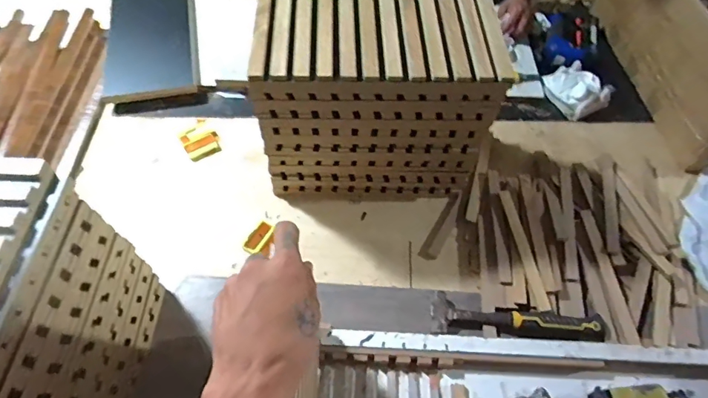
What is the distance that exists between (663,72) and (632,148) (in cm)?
21.2

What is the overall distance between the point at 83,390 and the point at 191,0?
3.065 feet

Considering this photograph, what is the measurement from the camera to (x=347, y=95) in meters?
0.632

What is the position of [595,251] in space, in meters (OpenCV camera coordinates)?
(0.433, 0.094, 0.814)

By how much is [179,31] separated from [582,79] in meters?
0.932

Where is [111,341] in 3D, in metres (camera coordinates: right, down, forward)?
(-0.325, 0.190, 0.609)

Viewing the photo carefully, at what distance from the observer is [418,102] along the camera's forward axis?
2.133 feet

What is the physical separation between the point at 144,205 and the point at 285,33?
433 millimetres

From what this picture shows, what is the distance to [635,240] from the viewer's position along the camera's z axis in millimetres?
830

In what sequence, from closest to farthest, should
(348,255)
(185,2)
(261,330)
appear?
(261,330)
(348,255)
(185,2)

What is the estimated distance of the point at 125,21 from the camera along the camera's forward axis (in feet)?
3.542

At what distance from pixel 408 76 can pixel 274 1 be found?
0.814ft

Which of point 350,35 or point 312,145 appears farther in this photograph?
point 312,145

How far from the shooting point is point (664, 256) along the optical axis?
0.800m

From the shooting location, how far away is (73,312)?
0.536 metres

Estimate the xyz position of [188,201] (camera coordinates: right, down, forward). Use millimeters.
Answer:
(-314, 5, 865)

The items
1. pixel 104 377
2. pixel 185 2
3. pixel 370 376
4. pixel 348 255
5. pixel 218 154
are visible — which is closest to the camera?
pixel 104 377

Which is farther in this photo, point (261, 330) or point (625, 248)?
point (625, 248)

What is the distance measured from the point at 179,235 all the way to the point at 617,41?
1.112 meters

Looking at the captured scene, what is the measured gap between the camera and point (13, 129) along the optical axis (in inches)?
32.99

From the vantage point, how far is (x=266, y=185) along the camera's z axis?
0.881m

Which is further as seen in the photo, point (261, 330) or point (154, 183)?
point (154, 183)

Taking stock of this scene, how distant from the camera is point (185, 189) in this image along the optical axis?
875 millimetres
